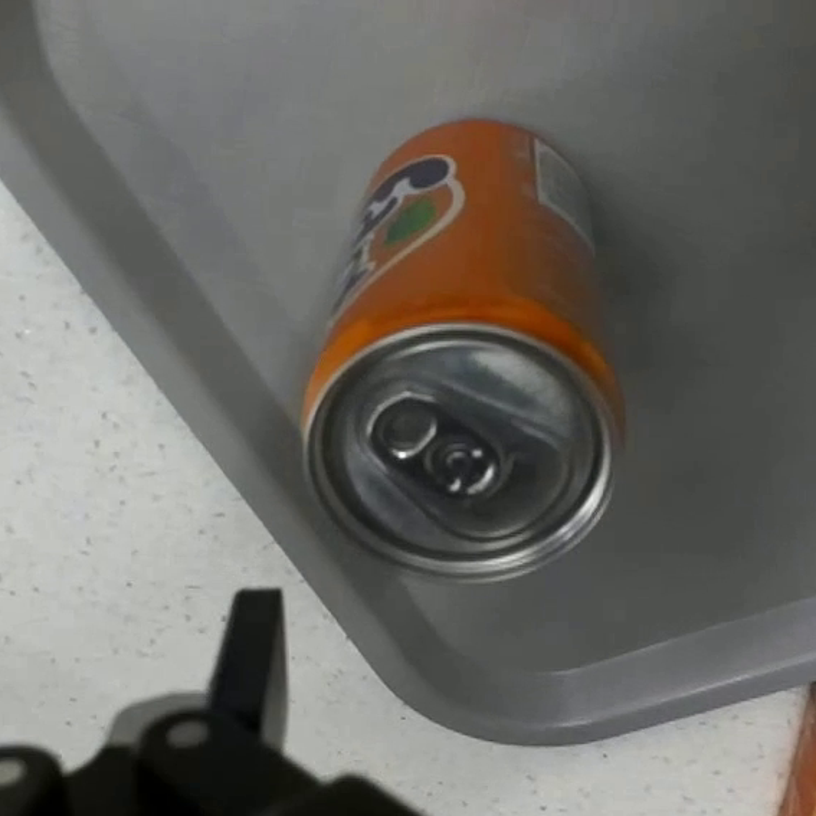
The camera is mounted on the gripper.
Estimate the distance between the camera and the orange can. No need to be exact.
0.17 m.

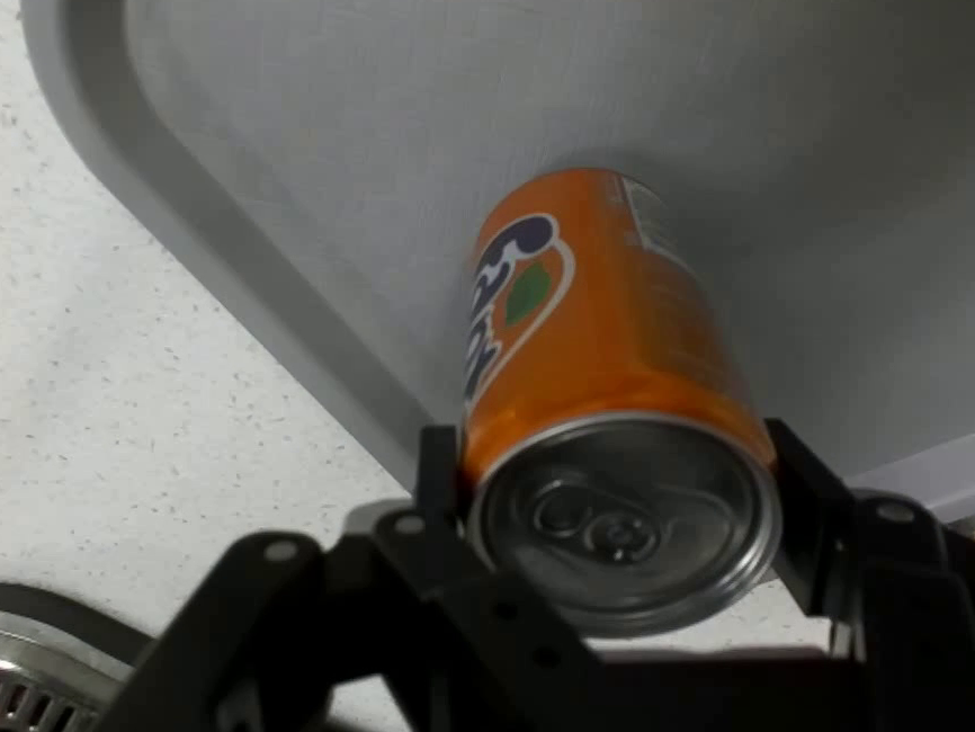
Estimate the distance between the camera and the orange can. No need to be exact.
0.14 m.

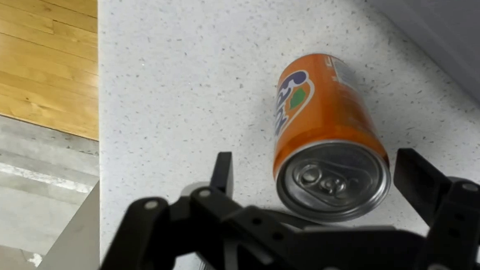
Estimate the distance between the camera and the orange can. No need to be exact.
0.14 m.

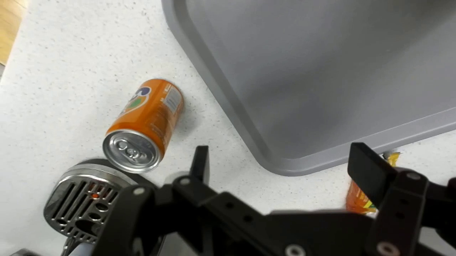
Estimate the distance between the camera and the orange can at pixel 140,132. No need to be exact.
0.23 m.

